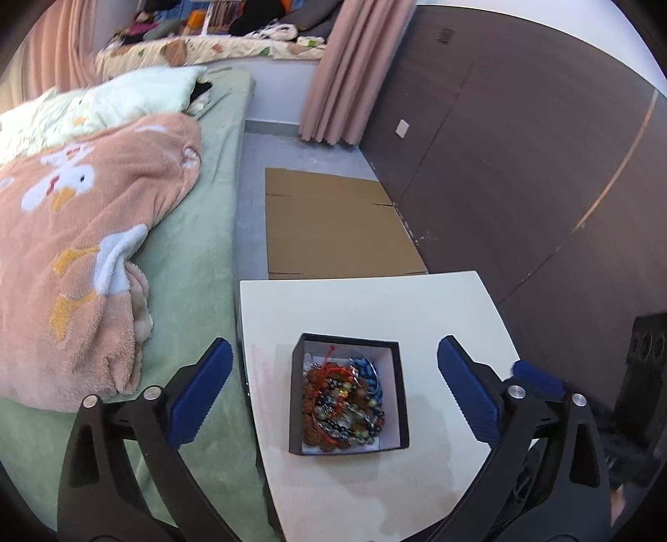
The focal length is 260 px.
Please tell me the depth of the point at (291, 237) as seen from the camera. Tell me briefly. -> Seen from the camera, the point at (291, 237) lies at a depth of 1021 millimeters.
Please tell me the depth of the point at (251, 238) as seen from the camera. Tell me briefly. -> Seen from the camera, the point at (251, 238) lies at a depth of 960 millimeters.
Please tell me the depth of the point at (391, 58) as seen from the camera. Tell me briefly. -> Seen from the camera, the point at (391, 58) lies at a depth of 1164 millimeters.
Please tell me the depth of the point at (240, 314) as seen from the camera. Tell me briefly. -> Seen from the camera, the point at (240, 314) lies at a depth of 300 millimeters.
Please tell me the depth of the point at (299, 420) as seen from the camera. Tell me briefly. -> Seen from the camera, the point at (299, 420) lies at a depth of 193 millimeters.
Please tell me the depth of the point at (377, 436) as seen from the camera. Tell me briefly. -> Seen from the camera, the point at (377, 436) lies at a depth of 235 millimeters.
